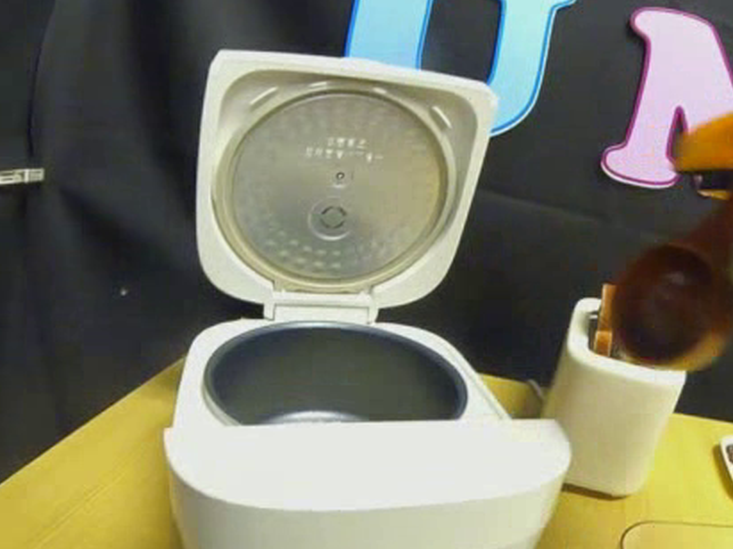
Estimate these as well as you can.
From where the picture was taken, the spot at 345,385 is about 0.518 meters away.
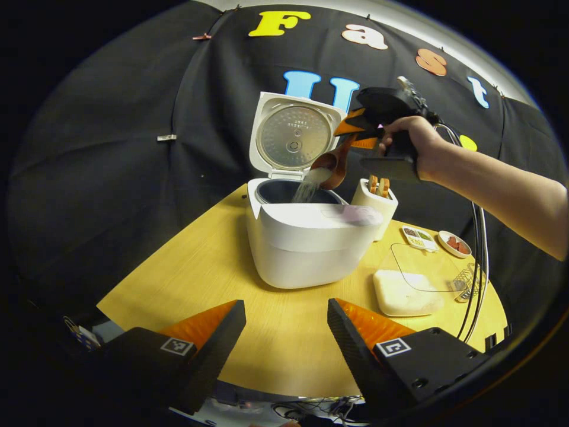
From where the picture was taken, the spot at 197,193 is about 0.880 meters away.
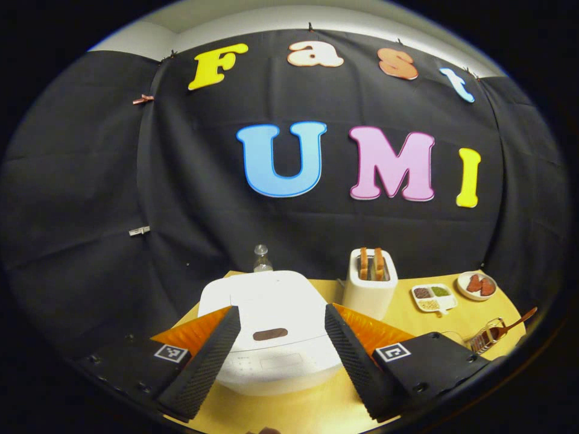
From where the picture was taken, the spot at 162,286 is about 0.750 meters away.
